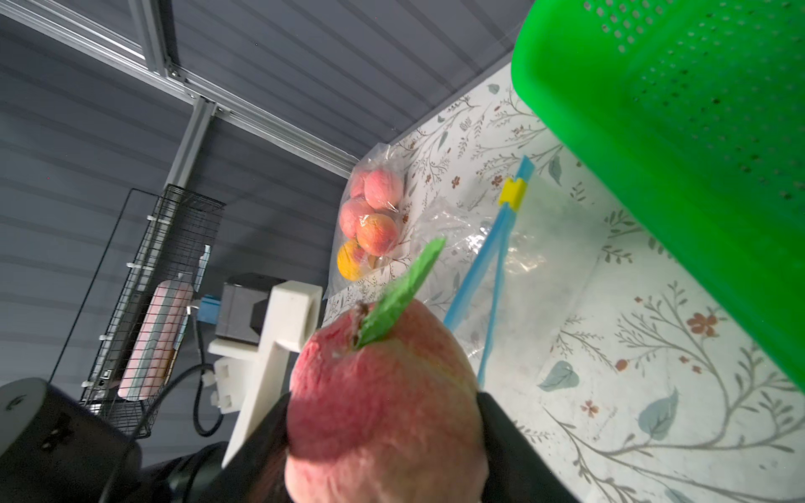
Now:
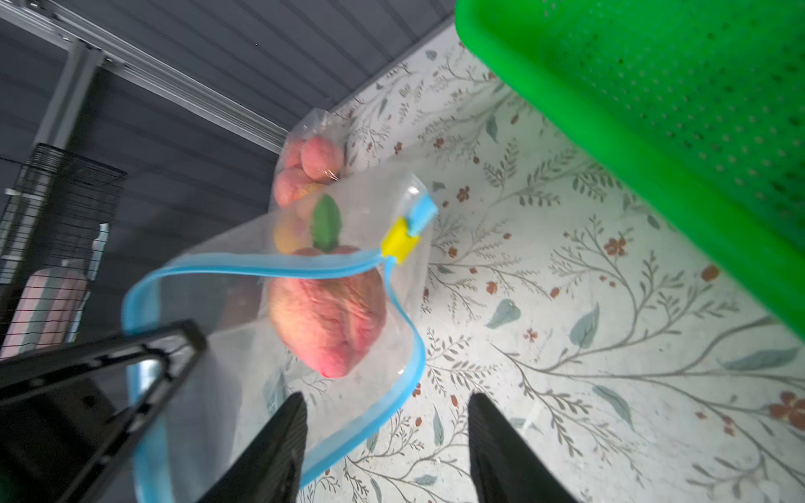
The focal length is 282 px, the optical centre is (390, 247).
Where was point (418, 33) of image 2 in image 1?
[482, 65]
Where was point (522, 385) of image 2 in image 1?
[577, 463]
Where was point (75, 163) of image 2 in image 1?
[191, 197]
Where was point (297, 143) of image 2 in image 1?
[361, 174]
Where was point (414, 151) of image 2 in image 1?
[471, 187]
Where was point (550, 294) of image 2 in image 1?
[615, 366]
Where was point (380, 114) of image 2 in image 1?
[440, 146]
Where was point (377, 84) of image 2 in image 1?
[439, 117]
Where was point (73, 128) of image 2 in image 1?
[192, 166]
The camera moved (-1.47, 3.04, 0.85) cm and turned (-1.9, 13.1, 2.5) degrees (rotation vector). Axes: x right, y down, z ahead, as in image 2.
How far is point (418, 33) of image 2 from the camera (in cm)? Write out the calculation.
Match in image 1: (482, 65)
Lens distortion: small, but non-square pixels can throw off triangulation
Estimated depth ≈ 43.0 cm
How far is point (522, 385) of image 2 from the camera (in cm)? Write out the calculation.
Match in image 1: (577, 463)
Lens distortion: small, but non-square pixels can throw off triangulation
Estimated depth ≈ 22.7 cm
